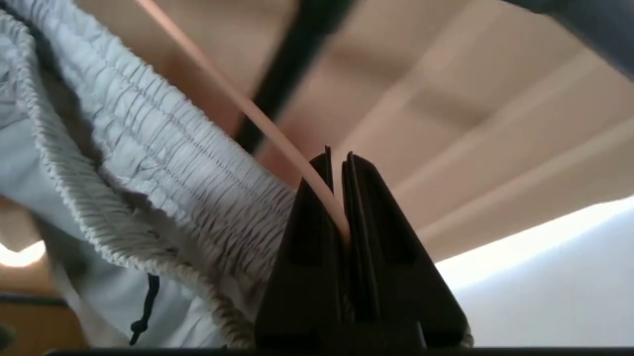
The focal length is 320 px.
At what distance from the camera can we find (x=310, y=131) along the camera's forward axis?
0.482 meters

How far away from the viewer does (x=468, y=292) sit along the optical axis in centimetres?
92.1

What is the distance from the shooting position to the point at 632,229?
655 mm

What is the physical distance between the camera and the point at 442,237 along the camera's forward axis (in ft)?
2.923

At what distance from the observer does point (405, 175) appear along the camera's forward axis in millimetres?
615

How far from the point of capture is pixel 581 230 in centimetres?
72.1
